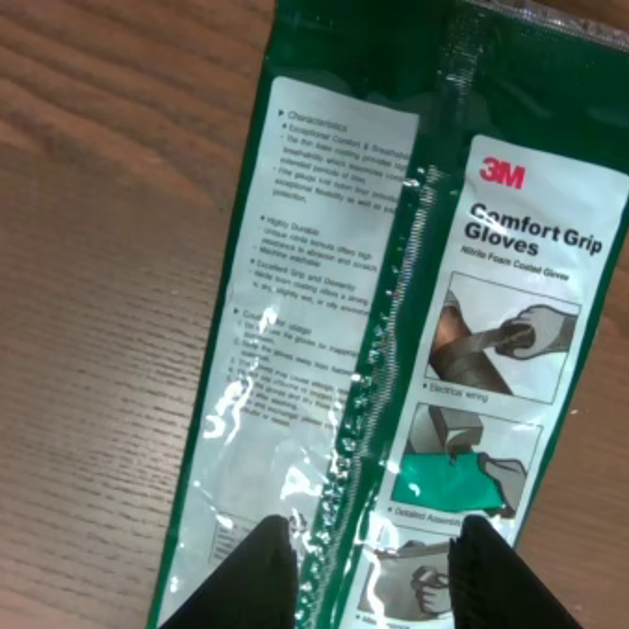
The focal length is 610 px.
**so is the pack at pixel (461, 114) left of the tool tip or what
(yes/no)**
no

**Along the approach axis only, how far from the fingertips to the pack?**
0.145 m

